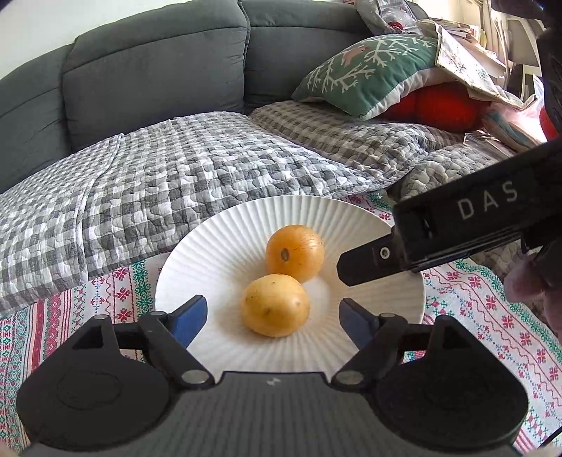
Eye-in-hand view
Question: What's the 3D distance the spot at pixel <134, 308> to the spot at pixel <137, 100>?
Answer: About 24.2 inches

Question: How far does the camera sit from the spot at pixel <396, 195>?
Answer: About 13.0 inches

Question: is the spot at pixel <322, 308> nearer to camera compared to the spot at pixel <422, 96>
Return a boolean.
Answer: True

Question: Can you tell how far the spot at pixel <137, 100> is from the camera?
Answer: About 22.5 inches

